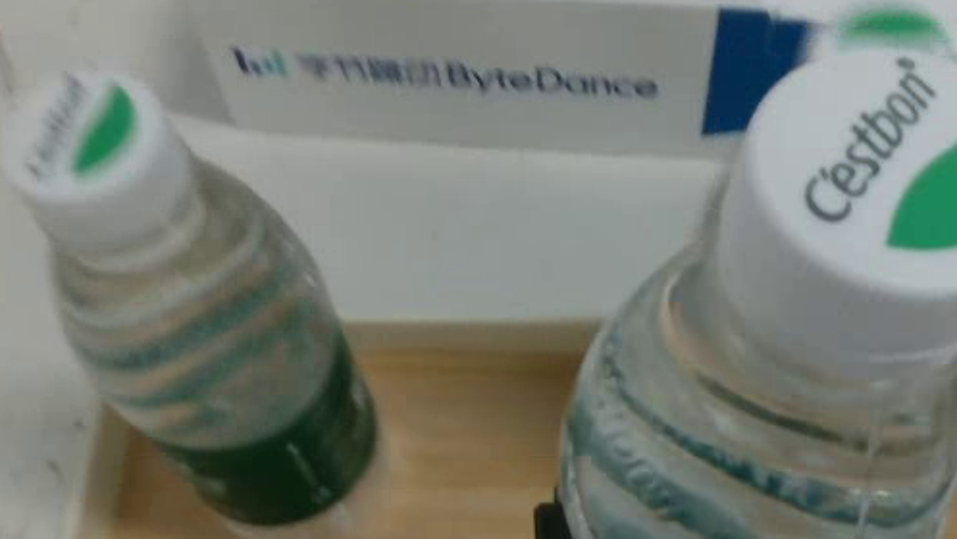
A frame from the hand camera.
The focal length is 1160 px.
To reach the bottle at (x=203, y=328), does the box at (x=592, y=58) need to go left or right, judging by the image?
left

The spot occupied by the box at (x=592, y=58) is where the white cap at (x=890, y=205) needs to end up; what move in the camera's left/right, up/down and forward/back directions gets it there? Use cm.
left by 1.3 cm, then up by 10.4 cm, then forward by 28.7 cm

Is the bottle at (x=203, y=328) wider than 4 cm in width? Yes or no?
yes

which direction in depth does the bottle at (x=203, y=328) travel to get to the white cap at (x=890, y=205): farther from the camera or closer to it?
closer

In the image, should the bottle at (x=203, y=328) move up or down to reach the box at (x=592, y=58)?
up

